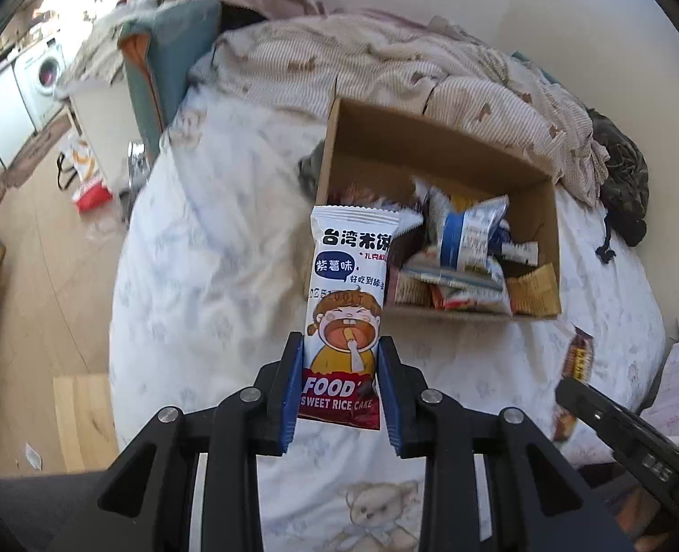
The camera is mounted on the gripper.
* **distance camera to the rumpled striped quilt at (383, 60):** 496 millimeters.
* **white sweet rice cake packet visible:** Yes.
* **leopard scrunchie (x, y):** Leopard scrunchie not found.
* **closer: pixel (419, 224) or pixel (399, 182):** Pixel (419, 224).
